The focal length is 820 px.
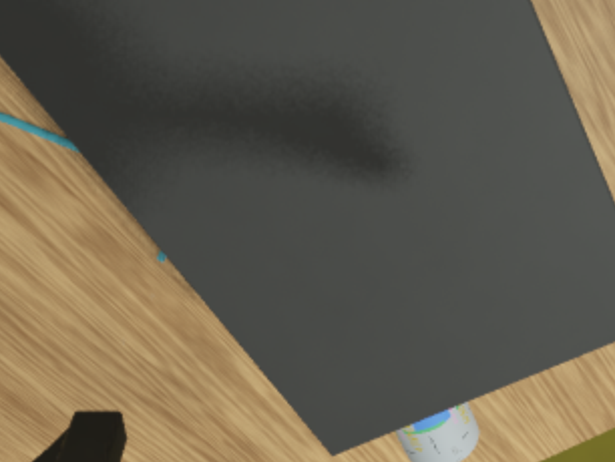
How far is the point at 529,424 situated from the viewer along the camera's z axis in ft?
1.17

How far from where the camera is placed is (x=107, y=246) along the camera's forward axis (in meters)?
0.32

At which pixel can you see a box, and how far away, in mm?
(322,107), 197 mm

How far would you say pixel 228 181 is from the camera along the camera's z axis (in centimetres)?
20.8

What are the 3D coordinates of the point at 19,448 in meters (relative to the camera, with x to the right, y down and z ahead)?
(-0.131, 0.100, 0.373)

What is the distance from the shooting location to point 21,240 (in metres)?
0.32

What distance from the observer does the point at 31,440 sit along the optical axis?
37.0 centimetres

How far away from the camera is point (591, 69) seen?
0.27 metres

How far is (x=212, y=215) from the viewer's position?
214 millimetres

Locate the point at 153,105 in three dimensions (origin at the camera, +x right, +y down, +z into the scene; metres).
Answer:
(-0.036, -0.029, 0.199)

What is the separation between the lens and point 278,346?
0.772 feet
